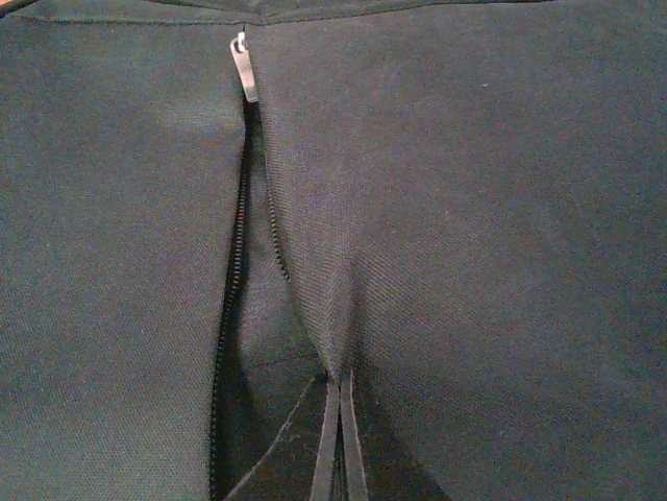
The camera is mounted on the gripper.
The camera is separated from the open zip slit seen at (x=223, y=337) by 130 millimeters.
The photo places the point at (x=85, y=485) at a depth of 108 millimeters.
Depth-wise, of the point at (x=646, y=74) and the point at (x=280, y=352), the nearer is the point at (x=280, y=352).
